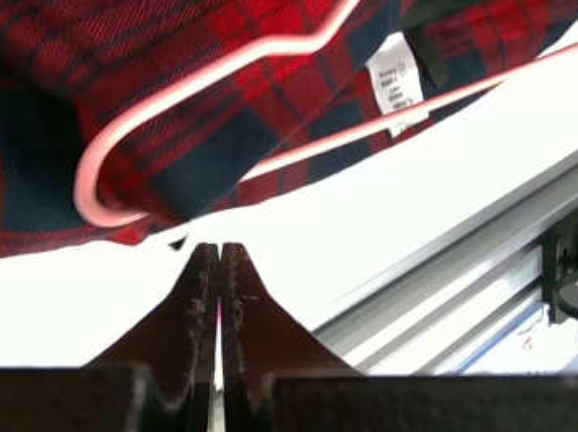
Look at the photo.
the surface at 524,131 distance from lens: 407mm
depth at the surface at 167,189: 189mm
measured depth of the surface at 130,238: 233mm
camera depth of the surface at 292,193: 282mm
excess range of the surface at 523,246 relative to the surface at 5,161: 252mm
camera depth of the surface at 528,180: 425mm
